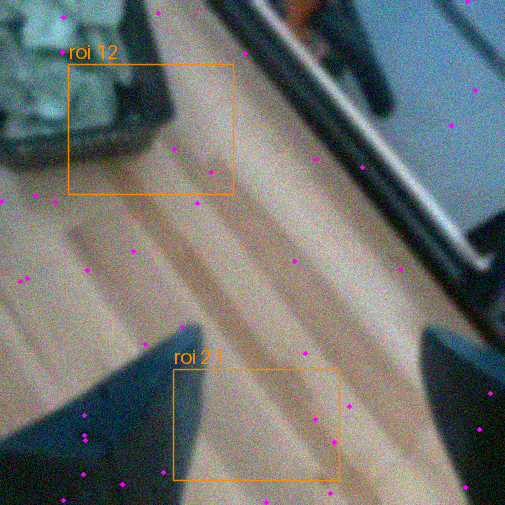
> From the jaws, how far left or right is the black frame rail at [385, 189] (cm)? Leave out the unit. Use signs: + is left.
-6.4
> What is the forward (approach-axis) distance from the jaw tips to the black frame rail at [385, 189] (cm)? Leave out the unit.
22.5
